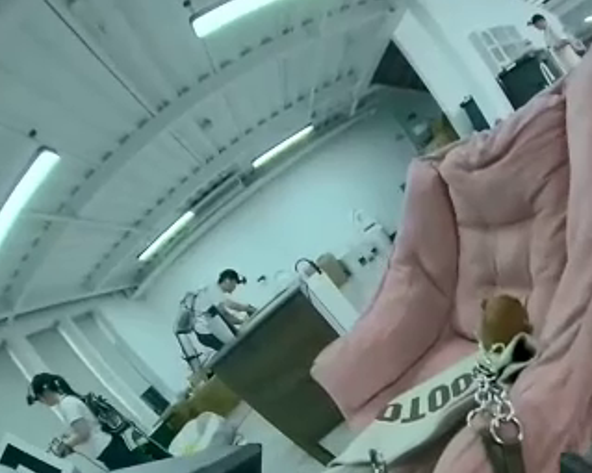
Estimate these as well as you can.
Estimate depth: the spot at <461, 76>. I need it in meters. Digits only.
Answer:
2.66
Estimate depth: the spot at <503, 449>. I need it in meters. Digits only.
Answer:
0.14
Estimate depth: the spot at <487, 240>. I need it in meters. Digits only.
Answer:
0.55
